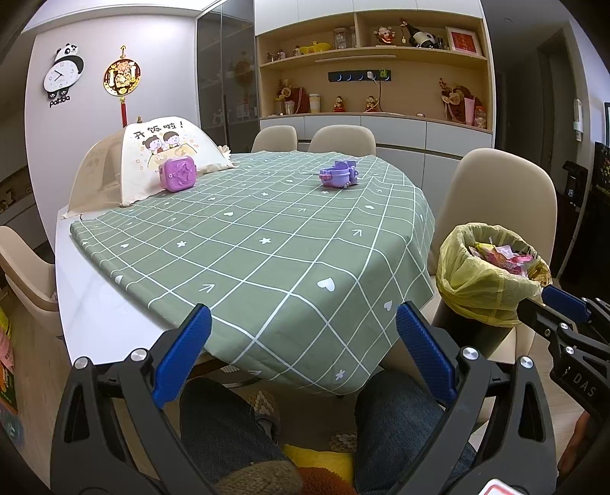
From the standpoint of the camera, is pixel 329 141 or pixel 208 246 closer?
pixel 208 246

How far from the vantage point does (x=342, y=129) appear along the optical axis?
1161 mm

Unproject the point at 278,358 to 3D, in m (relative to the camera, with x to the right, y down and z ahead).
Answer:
(-0.019, 0.090, 0.166)

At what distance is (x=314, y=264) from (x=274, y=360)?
9.8cm

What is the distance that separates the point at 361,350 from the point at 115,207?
63.8cm

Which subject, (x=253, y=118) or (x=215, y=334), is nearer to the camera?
(x=215, y=334)

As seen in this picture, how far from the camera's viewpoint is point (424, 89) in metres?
1.184

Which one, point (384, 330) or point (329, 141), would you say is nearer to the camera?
point (384, 330)

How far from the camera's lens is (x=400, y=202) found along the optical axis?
37.6cm

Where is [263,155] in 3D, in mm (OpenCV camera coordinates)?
(-162, -357, 905)

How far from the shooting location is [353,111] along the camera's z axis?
5.016 ft

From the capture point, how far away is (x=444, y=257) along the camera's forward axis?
39.1cm

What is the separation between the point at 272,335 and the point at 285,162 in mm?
661

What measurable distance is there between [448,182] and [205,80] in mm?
2309

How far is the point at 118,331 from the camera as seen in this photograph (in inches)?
5.66

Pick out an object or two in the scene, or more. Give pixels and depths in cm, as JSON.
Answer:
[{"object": "purple box", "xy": [177, 173], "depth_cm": 48.6}, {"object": "yellow bag", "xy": [480, 282], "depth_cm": 28.6}, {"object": "beige food cover", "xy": [153, 160], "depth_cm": 53.8}, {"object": "purple toy", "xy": [337, 177], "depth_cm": 42.6}, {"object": "green checked cloth", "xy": [267, 244], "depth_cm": 26.5}]

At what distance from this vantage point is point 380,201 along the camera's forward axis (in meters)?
0.380

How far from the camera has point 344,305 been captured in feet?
0.683
